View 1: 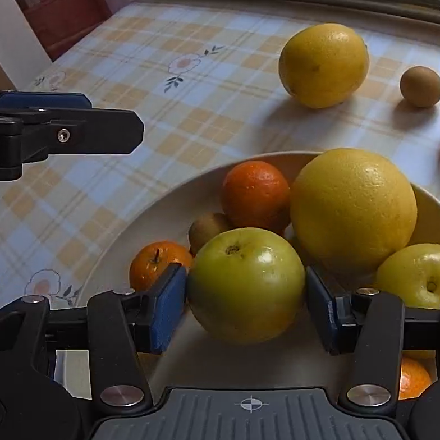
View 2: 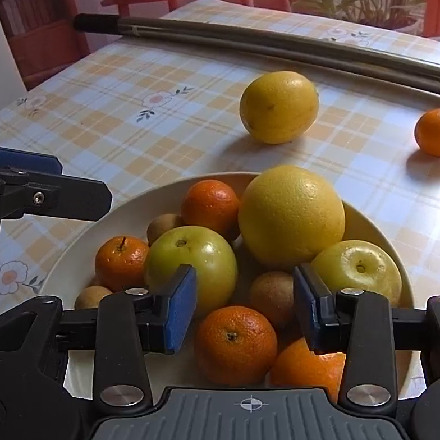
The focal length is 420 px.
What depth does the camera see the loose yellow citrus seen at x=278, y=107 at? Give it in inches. Approx. 11.6 in
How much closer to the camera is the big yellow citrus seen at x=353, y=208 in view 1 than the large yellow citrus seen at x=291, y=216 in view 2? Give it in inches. 1.5 in
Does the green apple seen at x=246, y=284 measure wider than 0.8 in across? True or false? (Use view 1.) True
